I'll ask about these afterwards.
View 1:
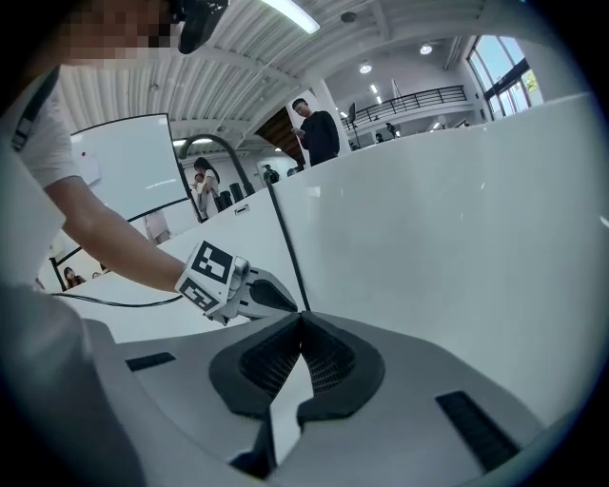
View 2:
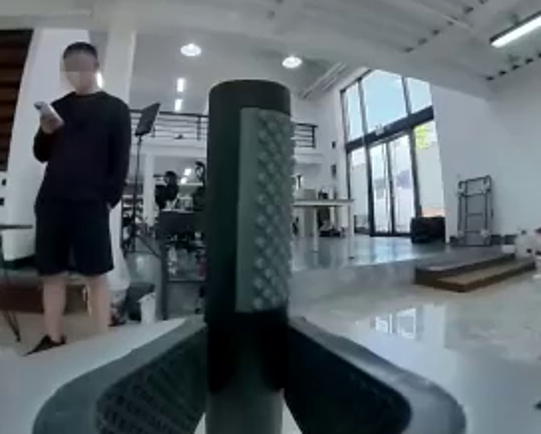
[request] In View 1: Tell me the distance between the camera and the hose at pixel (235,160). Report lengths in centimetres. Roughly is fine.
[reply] 49 centimeters
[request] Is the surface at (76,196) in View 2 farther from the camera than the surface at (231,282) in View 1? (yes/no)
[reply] Yes
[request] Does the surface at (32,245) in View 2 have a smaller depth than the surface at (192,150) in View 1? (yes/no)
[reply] Yes
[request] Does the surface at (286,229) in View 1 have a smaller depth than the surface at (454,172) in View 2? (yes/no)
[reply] Yes
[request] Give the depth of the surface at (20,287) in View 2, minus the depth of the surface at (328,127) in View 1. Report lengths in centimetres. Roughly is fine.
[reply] 51 centimeters
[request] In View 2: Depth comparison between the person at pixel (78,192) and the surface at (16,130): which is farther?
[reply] The surface at (16,130)
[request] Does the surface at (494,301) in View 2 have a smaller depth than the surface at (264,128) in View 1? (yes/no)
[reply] Yes
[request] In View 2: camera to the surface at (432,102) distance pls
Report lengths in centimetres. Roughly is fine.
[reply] 519 centimeters
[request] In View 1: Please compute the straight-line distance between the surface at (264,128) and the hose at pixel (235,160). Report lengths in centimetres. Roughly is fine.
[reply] 431 centimeters
